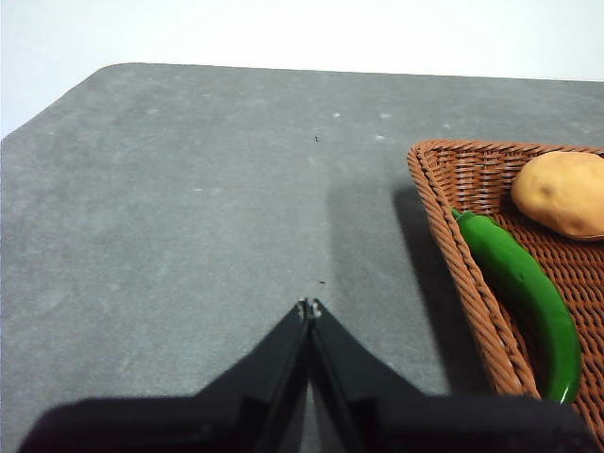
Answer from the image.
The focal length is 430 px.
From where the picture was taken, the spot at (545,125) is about 0.57 metres away.
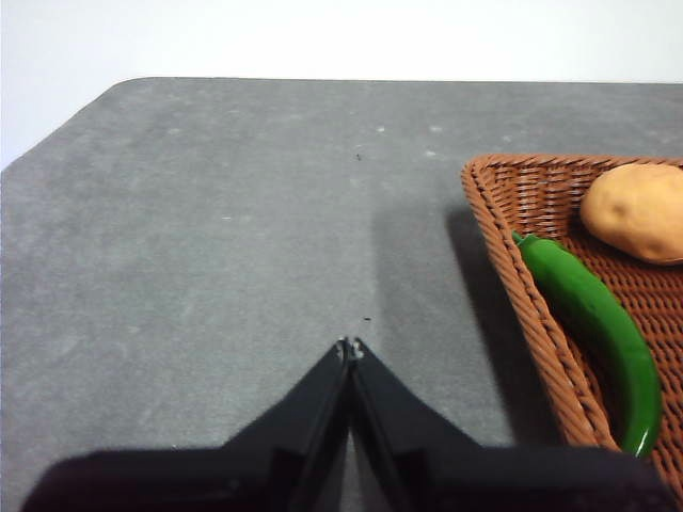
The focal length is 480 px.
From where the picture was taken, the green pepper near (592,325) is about 0.26 metres away.
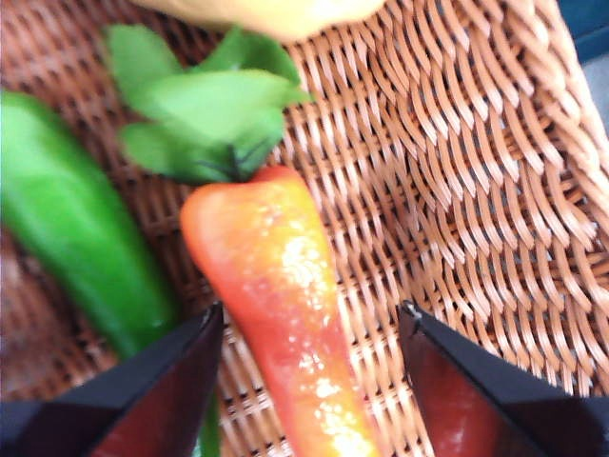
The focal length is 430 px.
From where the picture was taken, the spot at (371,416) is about 0.16 metres away.
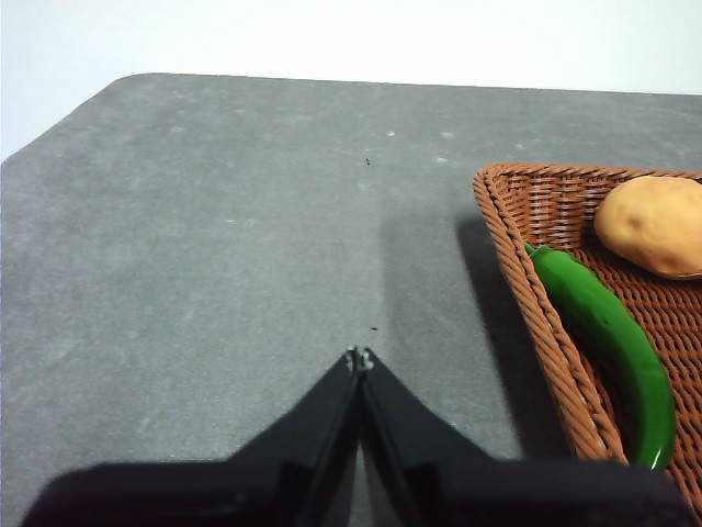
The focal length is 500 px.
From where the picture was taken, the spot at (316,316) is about 0.31 metres away.
